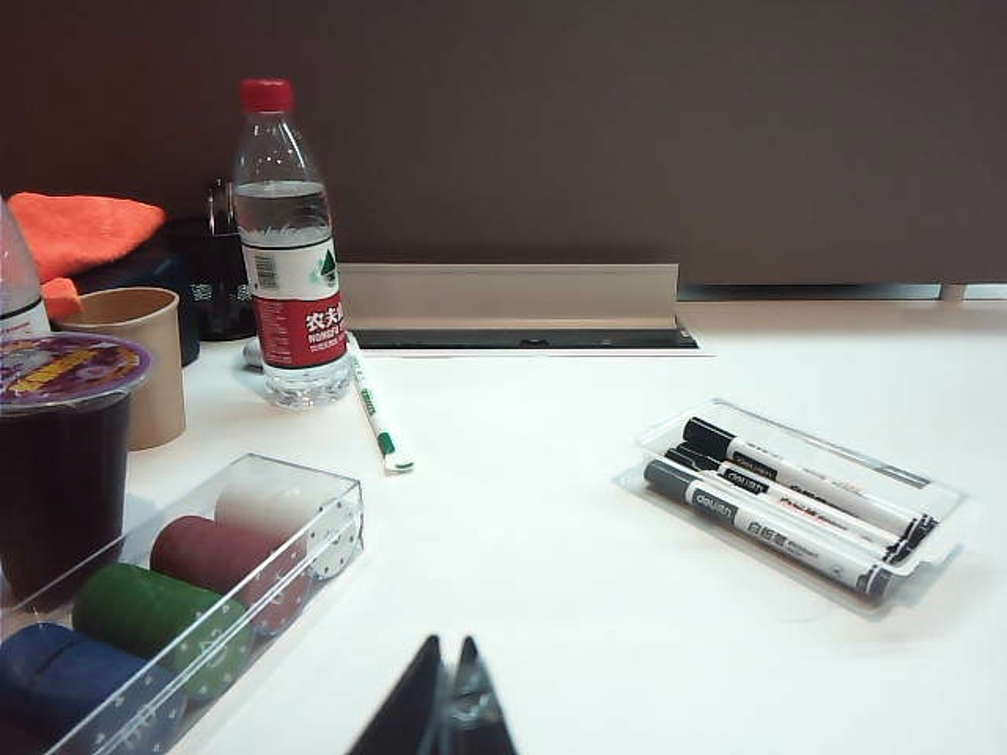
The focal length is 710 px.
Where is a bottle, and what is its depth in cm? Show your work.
Position in the image: (291, 254)
Opposite edges: (258, 78), (317, 403)
Span in pixels = sqrt((317 - 258)^2 + (403 - 78)^2) = 330 px
Physical span: about 22.4 cm
Distance from the camera = focal length * physical span / span in pixels = 710 * 22.4 / 330 = 48.2 cm
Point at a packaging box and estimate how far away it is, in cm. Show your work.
Position in the image: (943, 507)
Opposite edges: (661, 428), (944, 562)
Span in pixels = sqrt((944 - 661)^2 + (562 - 428)^2) = 313 px
Physical span: about 16.5 cm
Distance from the camera = focal length * physical span / span in pixels = 710 * 16.5 / 313 = 37.4 cm
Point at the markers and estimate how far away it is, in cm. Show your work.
Position in the image: (787, 500)
Opposite edges: (678, 446), (903, 555)
Span in pixels = sqrt((903 - 678)^2 + (555 - 446)^2) = 250 px
Physical span: about 13.4 cm
Distance from the camera = focal length * physical span / span in pixels = 710 * 13.4 / 250 = 38.1 cm
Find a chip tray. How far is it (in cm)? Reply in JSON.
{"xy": [191, 604], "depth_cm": 29.2}
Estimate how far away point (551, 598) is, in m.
0.35
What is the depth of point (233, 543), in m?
0.33
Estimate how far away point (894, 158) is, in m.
0.70
